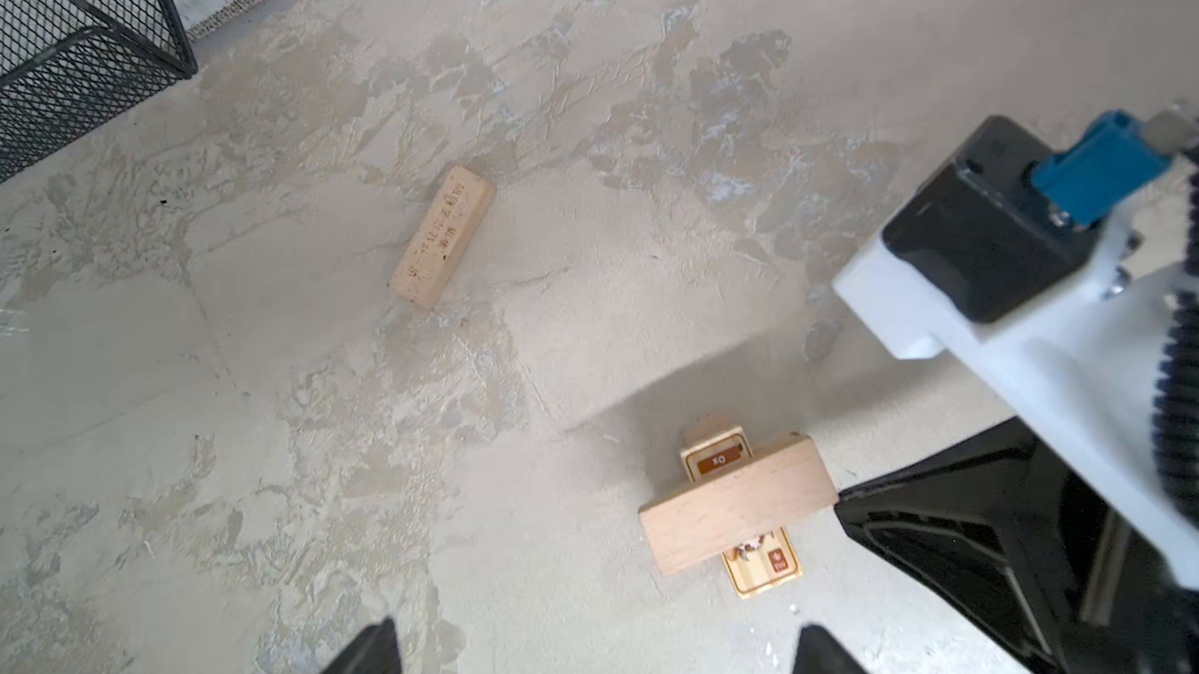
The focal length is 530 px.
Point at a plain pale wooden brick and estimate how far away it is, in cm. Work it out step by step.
Location: (465, 195)
Edge pixels: (408, 299), (477, 175)
Apparent span = √((477 - 408)² + (299 - 175)²) = 142 px
Actual span ≈ 7.5 cm
Depth = focal length × actual span / apparent span = 530 × 7.5 / 142 = 28.0 cm
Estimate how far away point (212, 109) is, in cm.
34.9
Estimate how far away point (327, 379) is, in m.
0.307
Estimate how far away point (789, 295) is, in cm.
27.6
